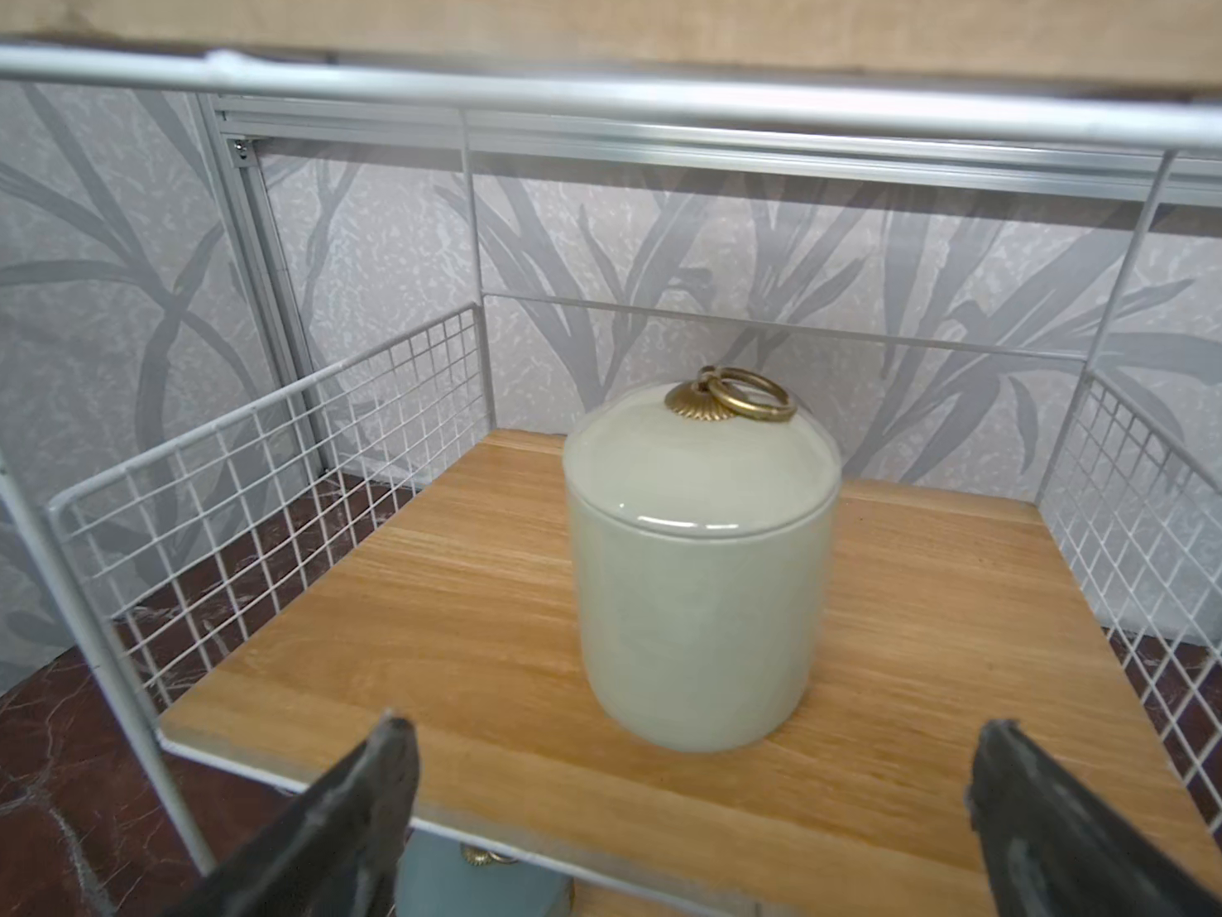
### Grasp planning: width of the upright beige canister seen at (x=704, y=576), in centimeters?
About 6.6 centimeters across.

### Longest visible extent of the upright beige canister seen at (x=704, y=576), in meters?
It's about 0.096 meters long.

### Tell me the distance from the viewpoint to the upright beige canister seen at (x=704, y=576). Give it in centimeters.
Somewhere near 12.9 centimeters.

